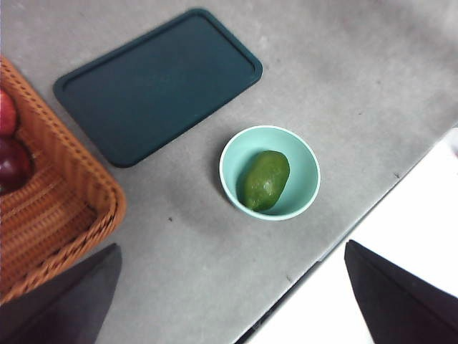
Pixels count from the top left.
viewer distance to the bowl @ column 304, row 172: 0.403 m
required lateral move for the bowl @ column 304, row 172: Right
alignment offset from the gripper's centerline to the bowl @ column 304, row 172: 0.086 m right and 0.070 m down
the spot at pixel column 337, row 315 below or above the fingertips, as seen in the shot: Below
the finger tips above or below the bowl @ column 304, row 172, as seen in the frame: Below
